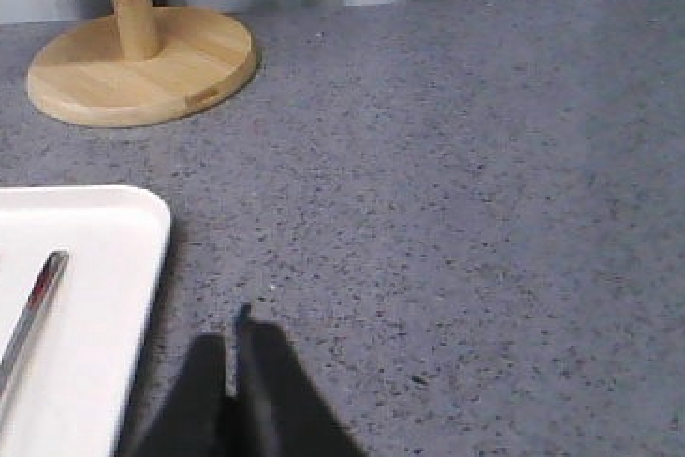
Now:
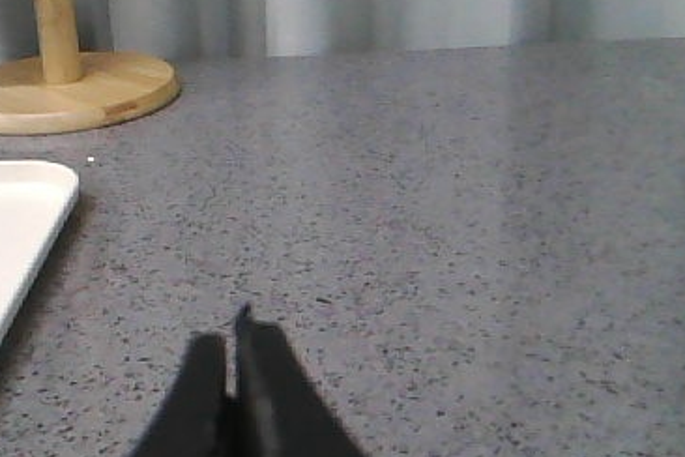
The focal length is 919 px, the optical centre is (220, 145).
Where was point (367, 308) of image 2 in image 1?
[462, 392]
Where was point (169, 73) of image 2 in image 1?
[247, 44]
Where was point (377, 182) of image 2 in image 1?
[466, 207]
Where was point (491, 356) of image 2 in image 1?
out of view
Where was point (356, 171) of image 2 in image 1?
[444, 189]
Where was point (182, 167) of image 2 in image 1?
[269, 180]
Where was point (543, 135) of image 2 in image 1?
[639, 136]
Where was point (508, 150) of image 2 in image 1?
[601, 160]
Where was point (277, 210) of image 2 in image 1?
[367, 247]
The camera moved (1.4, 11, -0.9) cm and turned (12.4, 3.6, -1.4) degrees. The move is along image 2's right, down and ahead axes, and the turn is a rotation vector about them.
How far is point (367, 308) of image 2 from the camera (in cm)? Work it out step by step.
In image 1: (462, 392)
Lens distortion: small
With the camera's turn undone = (462, 392) rotated by (-12.4, -3.6, 1.4) degrees = (410, 622)
Shift in y = 622 - 308 = 314 px
Pixels from centre = 622 - 145 = 477 px
Depth = (focal length * move down - pixels from centre * move ahead) / shift = (919 * 11 - 477 * (-0.9)) / 314 = (10109 - (-429.3)) / 314 = 10538.3 / 314 = 33.6 cm
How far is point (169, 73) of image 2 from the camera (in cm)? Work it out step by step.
In image 1: (247, 44)
Lens distortion: small
With the camera's turn undone = (247, 44) rotated by (-12.4, -3.6, 1.4) degrees = (189, 244)
Shift in y = 244 - 73 = 171 px
Pixels from centre = 244 - 145 = 99 px
Depth = (focal length * move down - pixels from centre * move ahead) / shift = (919 * 11 - 99 * (-0.9)) / 171 = (10109 - (-89.1)) / 171 = 10198.1 / 171 = 59.6 cm
